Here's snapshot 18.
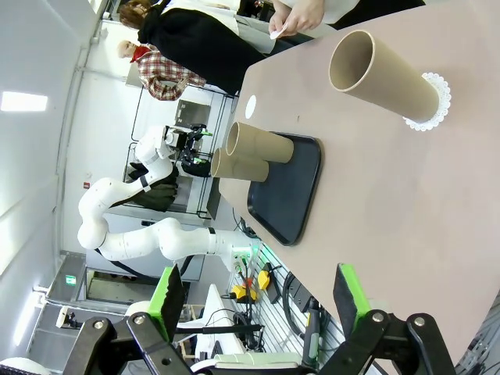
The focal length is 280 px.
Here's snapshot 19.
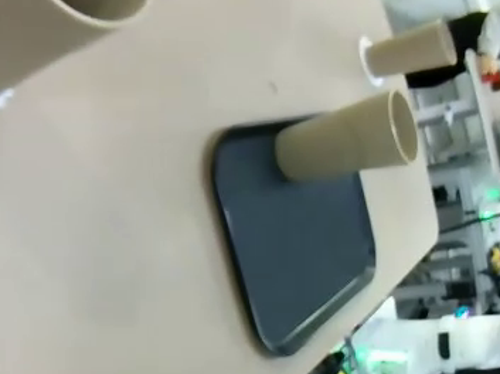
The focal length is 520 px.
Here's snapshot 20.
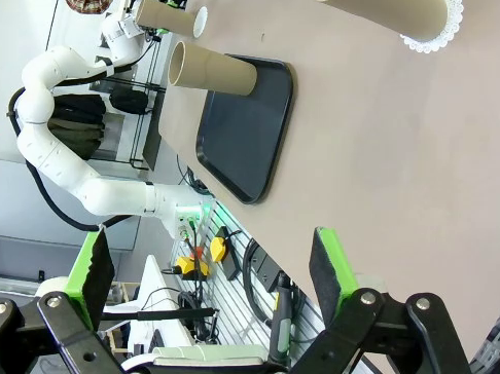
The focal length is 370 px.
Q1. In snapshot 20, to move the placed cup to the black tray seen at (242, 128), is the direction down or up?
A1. Down.

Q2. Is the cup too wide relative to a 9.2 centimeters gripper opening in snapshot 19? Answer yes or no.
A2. No.

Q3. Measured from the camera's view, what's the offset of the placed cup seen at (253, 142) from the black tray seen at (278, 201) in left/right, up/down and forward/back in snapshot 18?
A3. Left: 7 centimeters, then up: 14 centimeters, then back: 9 centimeters.

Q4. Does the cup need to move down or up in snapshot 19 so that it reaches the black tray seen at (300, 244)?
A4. Down.

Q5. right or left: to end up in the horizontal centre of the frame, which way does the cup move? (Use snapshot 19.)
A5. Left.

